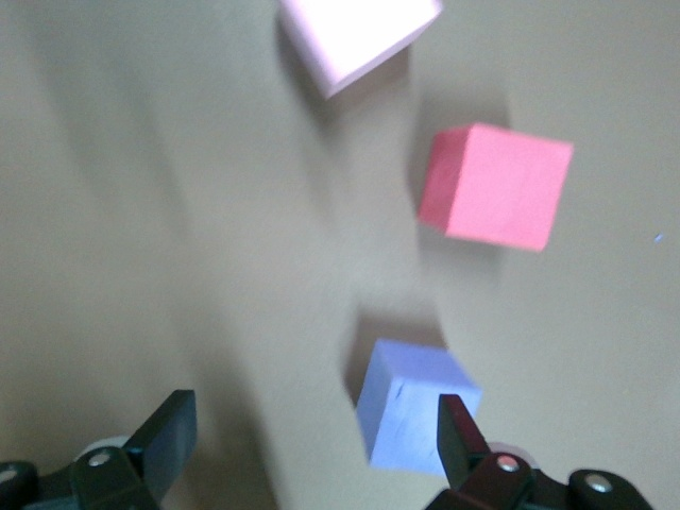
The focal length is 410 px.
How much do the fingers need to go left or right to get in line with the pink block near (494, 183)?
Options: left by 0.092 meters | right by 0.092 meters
right by 0.092 meters
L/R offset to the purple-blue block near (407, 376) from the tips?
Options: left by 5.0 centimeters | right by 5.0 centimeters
right by 5.0 centimeters
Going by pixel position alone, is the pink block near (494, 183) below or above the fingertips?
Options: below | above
above
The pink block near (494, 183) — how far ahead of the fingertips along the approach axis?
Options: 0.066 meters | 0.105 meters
0.066 meters
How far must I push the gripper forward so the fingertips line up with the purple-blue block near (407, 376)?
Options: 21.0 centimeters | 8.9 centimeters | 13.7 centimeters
8.9 centimeters
